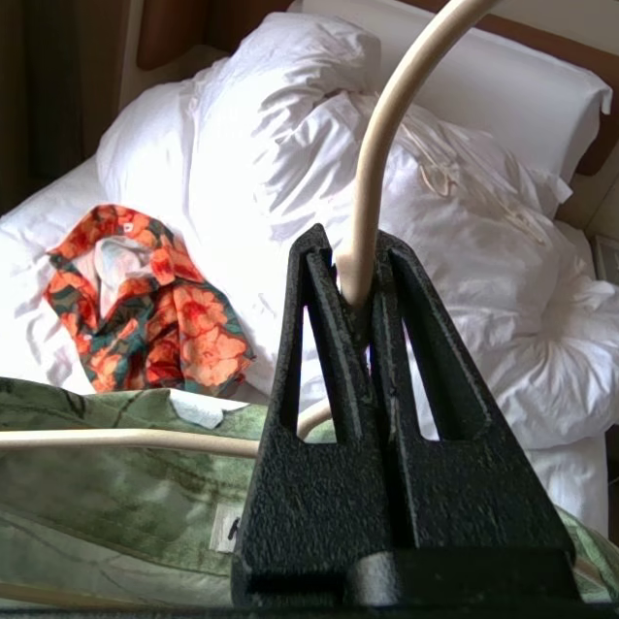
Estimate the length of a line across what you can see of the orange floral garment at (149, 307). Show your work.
Physical size ≈ 22.4 cm
Edges: (77, 346), (203, 278)
Apparent size = √((203 − 77)² + (346 − 278)²) = 143 px
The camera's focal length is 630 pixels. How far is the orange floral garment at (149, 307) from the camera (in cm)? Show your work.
Depth = focal length × physical size ÷ apparent size = 630 × 22.4 ÷ 143 = 98.7 cm
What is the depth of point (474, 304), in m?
0.960
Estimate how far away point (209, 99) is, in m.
1.134
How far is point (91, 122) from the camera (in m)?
2.052
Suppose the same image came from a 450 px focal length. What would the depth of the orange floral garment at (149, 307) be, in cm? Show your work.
Depth = focal length × physical size ÷ apparent size = 450 × 22.4 ÷ 143 = 70.5 cm
